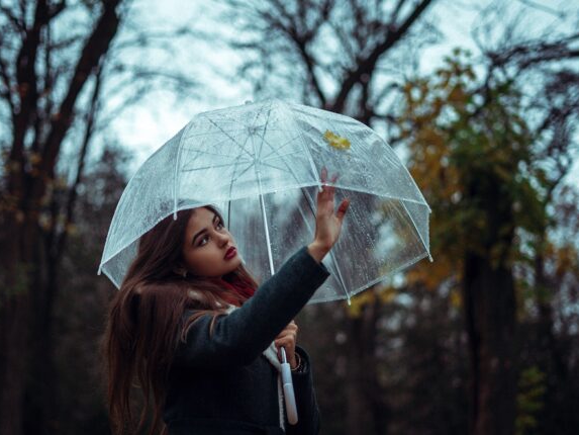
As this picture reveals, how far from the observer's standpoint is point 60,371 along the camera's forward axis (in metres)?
14.4

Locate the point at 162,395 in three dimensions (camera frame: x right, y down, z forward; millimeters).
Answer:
(-375, 522, 2241)

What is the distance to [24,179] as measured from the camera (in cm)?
911

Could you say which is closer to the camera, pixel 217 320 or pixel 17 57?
pixel 217 320

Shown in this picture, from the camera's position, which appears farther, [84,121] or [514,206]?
[84,121]

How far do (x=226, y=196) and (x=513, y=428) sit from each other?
561 centimetres

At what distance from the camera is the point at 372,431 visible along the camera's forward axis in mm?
14868

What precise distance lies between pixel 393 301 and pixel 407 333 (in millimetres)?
1390

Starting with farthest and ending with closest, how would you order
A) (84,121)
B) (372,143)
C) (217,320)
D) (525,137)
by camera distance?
1. (84,121)
2. (525,137)
3. (372,143)
4. (217,320)

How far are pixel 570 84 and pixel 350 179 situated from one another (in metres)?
6.35

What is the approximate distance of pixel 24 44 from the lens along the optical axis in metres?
8.05

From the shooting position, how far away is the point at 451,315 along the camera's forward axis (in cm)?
1545

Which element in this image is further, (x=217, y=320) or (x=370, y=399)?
(x=370, y=399)

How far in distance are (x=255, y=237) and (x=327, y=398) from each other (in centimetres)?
1382

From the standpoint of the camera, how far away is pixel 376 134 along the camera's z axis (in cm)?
280

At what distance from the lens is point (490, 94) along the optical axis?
7441 mm

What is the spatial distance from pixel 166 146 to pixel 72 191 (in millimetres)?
11196

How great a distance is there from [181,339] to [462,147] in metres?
5.37

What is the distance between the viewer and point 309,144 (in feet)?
8.32

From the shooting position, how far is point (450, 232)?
7.17 metres

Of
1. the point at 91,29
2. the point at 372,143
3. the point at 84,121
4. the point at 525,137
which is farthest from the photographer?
the point at 84,121

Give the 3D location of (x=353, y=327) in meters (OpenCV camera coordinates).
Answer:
(1.01, 1.75, 12.24)

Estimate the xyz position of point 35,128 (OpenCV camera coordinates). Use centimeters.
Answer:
(-388, -135, 1159)
